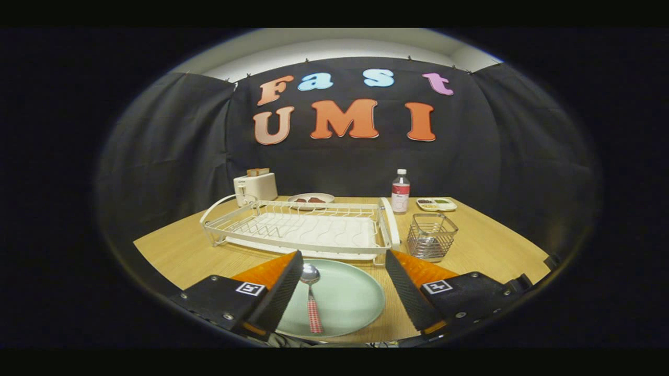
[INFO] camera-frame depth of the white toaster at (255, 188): 24.7 inches
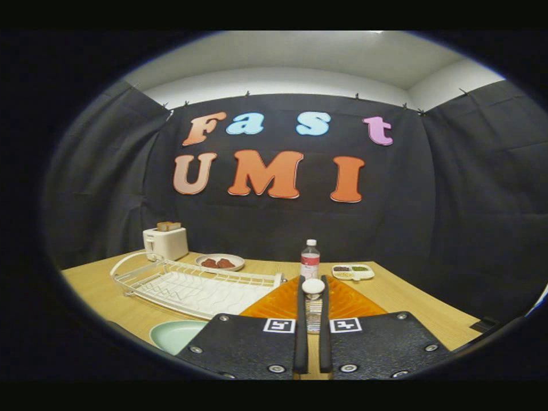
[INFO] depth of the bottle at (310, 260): 21.4 inches
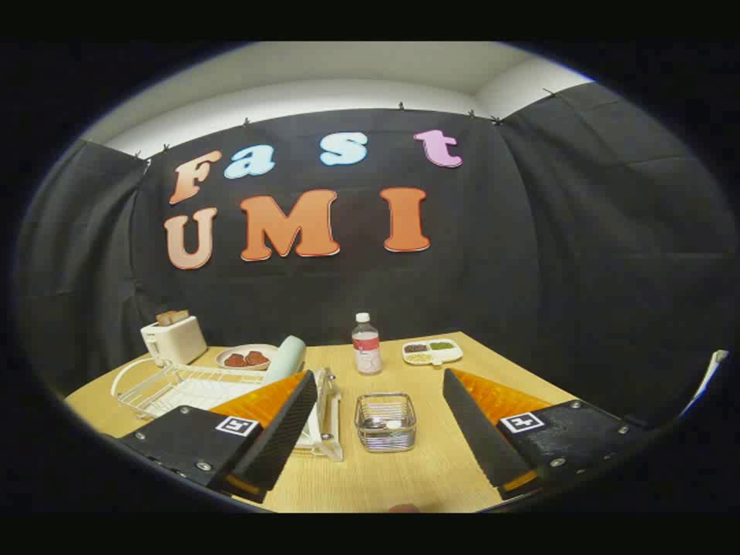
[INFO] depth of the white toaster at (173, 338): 20.9 inches
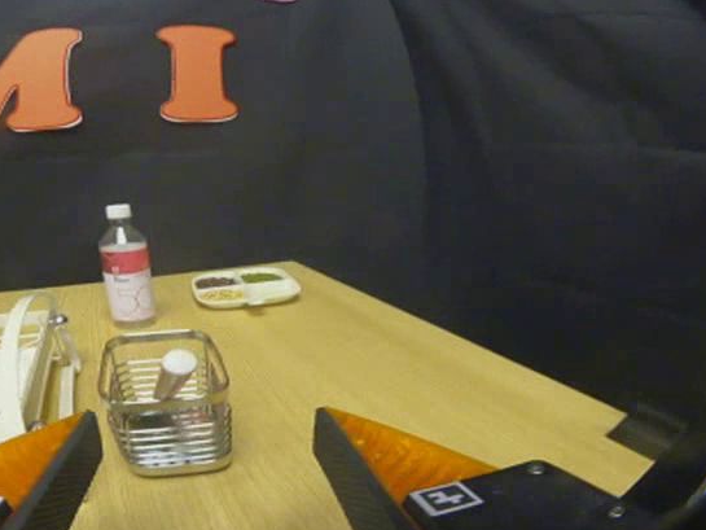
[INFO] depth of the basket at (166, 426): 9.1 inches
